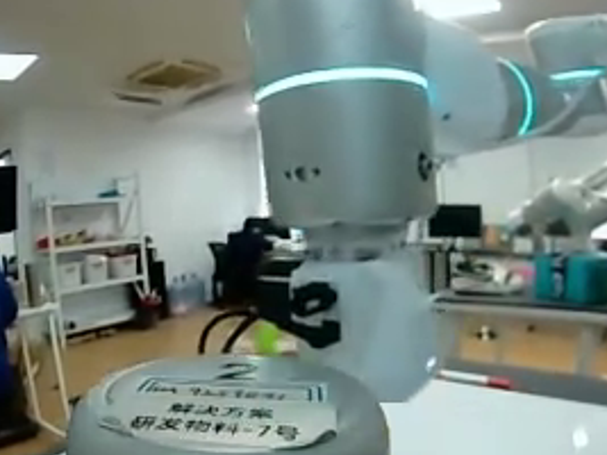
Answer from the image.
### 9.7 ft — is point (x=28, y=176) closer than that to the camera?
no

### Looking at this photo, what's the depth of point (x=410, y=28), in feet?
Around 0.8 ft.

### What is the distance between the camera and point (x=551, y=185), in feet?
That's 5.1 ft.

